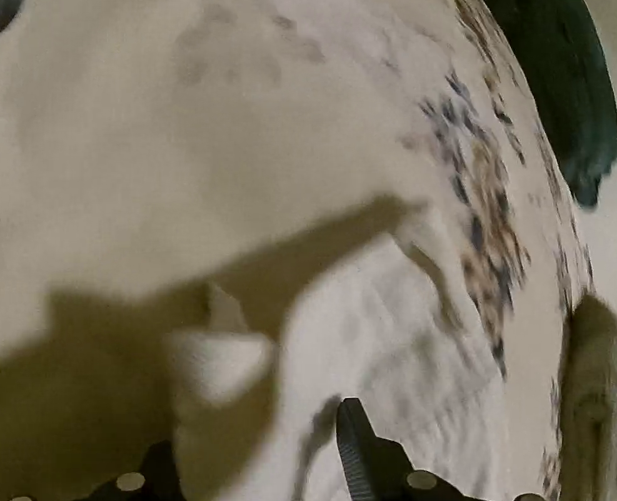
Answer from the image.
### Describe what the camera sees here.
A crumpled white cloth lies on a cream fabric surface with a blue and brown floral pattern, and dark gripper parts show along the bottom edge. A dark green item is at the upper right and a brownish one at the lower right. Shadows fall across the left side of the surface.

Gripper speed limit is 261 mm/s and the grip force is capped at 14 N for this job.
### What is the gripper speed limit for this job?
261 mm/s

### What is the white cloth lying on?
A cream fabric surface with a floral pattern

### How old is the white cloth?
The photo can't show how old the white cloth is.

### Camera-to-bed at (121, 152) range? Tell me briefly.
I'd estimate 4.7 in.

